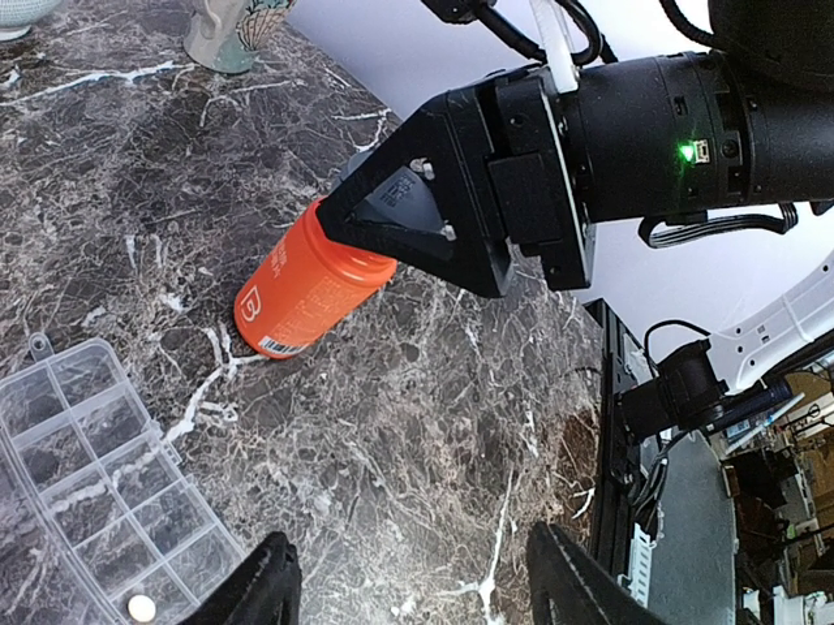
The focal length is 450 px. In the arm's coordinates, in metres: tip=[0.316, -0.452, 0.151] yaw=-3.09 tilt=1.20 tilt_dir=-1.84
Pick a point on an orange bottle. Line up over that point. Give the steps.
Orange bottle: at (314, 279)
Where the gripper would land: (239, 571)
Error right in the picture ≈ -0.010 m (as if seen from straight overhead; perspective puts the point's pixel right of the landing spot)
Error up in the picture ≈ 0.121 m
Picture right, in the arm's axes = (cos(yaw), sin(yaw)) = (cos(-3.09), sin(-3.09)) = (-0.999, -0.052)
Picture up, in the arm's axes = (-sin(yaw), cos(yaw)) = (0.052, -0.999)
Move = error right × picture right + error up × picture up = -0.010 × (-0.999, -0.052) + 0.121 × (0.052, -0.999) = (0.016, -0.120) m
New position = tip + move = (0.316, -0.452) + (0.016, -0.120) = (0.332, -0.572) m
Length of the move = √(0.016² + (-0.120)²) = 0.121 m
Already lined up (within 0.02 m)? 0.121 ≥ 0.02, so no
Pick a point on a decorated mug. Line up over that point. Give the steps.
Decorated mug: at (227, 31)
Where the gripper would land: (239, 571)
Error right in the picture ≈ -0.129 m
Error up in the picture ≈ 0.365 m
Picture right, in the arm's axes = (cos(yaw), sin(yaw)) = (cos(-3.09), sin(-3.09)) = (-0.999, -0.052)
Picture up, in the arm's axes = (-sin(yaw), cos(yaw)) = (0.052, -0.999)
Move = error right × picture right + error up × picture up = -0.129 × (-0.999, -0.052) + 0.365 × (0.052, -0.999) = (0.148, -0.358) m
New position = tip + move = (0.316, -0.452) + (0.148, -0.358) = (0.464, -0.810) m
Length of the move = √(0.148² + (-0.358)²) = 0.387 m
Already lined up (within 0.02 m)? 0.387 ≥ 0.02, so no
